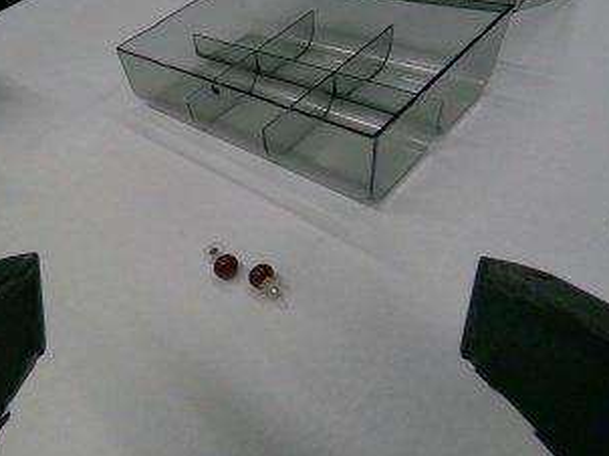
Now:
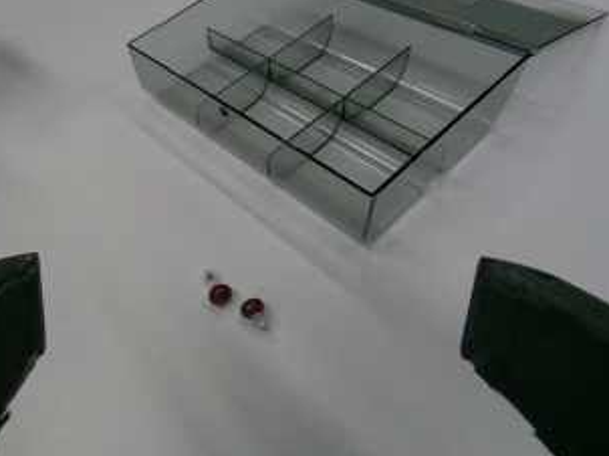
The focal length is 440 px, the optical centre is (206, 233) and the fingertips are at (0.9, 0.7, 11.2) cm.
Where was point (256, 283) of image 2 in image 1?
[262, 252]
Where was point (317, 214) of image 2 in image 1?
[320, 185]
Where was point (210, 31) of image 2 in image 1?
[197, 37]
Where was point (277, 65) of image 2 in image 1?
[265, 56]
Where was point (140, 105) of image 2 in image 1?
[133, 112]
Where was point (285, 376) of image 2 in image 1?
[303, 339]
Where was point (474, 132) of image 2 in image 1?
[468, 93]
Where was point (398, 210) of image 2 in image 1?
[402, 170]
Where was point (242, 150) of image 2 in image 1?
[238, 136]
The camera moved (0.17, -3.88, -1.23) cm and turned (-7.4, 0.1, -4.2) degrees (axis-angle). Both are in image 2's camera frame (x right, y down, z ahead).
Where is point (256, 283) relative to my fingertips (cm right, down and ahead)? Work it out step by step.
Match in image 1: (262, 252)
Lens distortion: small
With the camera's turn undone = (262, 252) rotated by (7.4, -0.1, 4.2) degrees = (262, 199)
Shift in y = 199 - 283 = -84 px
Pixels from centre = 199 - 233 = -34 px
Depth = (focal length * move down - pixels from centre * move ahead) / shift = (440 * (-3.88) - (-34) * (-1.23)) / (-84) = (-1707.2 - 41.82) / (-84) = -1749.02 / (-84) = 20.8 cm
Right of the camera = (x - centre x) * depth / focal length = (256 - 206) * 20.8 / 440 = 2.4 cm
Down from the camera = (y - centre y) * depth / focal length = (283 - 233) * 20.8 / 440 = 2.4 cm
From the fingertips = (right, down, depth) - fingertips = (2.4, 2.4, 20.8) - (0.9, 0.7, 11.2) = (1.5, 1.7, 9.6) cm
Between the fingers? no
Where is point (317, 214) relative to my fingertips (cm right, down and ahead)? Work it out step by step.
Match in image 1: (320, 185)
Lens distortion: small
With the camera's turn undone = (320, 185) rotated by (7.4, -0.1, 4.2) degrees = (327, 135)
Shift in y = 135 - 214 = -79 px
Pixels from centre = 135 - 233 = -98 px
Depth = (focal length * move down - pixels from centre * move ahead) / shift = (440 * (-3.88) - (-98) * (-1.23)) / (-79) = (-1707.2 - 120.54) / (-79) = -1827.74 / (-79) = 23.1 cm
Right of the camera = (x - centre x) * depth / focal length = (317 - 206) * 23.1 / 440 = 5.8 cm
Down from the camera = (y - centre y) * depth / focal length = (214 - 233) * 23.1 / 440 = -1.0 cm
From the fingertips = (right, down, depth) - fingertips = (5.8, -1.0, 23.1) - (0.9, 0.7, 11.2) = (4.9, -1.7, 11.9) cm
Between the fingers? no
